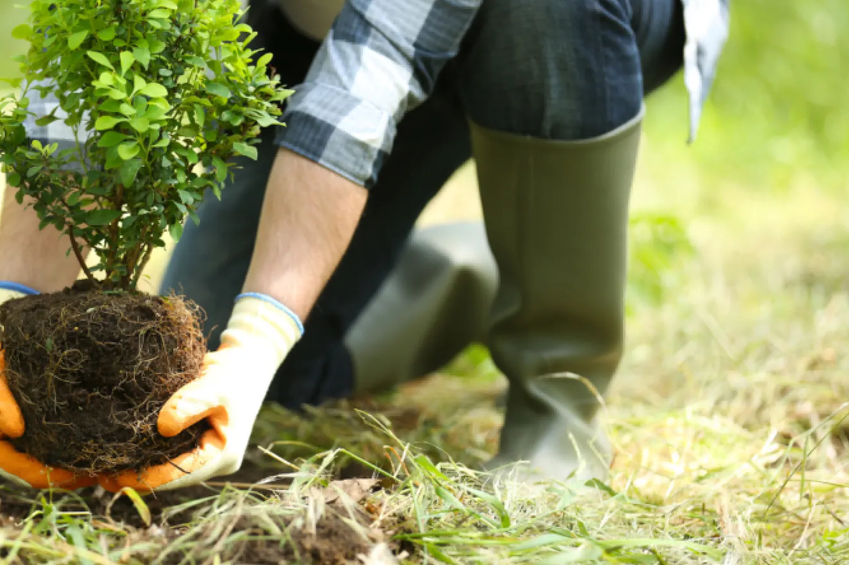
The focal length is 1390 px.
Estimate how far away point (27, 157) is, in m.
1.22
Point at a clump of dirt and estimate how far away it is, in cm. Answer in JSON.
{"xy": [99, 375], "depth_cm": 123.7}
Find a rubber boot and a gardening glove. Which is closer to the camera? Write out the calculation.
Rubber boot: pixel (556, 290), depth ≈ 151.4 cm
Gardening glove: pixel (223, 397), depth ≈ 125.3 cm
Compare the depths: 125.3 < 151.4
Answer: gardening glove
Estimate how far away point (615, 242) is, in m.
1.50
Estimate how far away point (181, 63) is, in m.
1.22
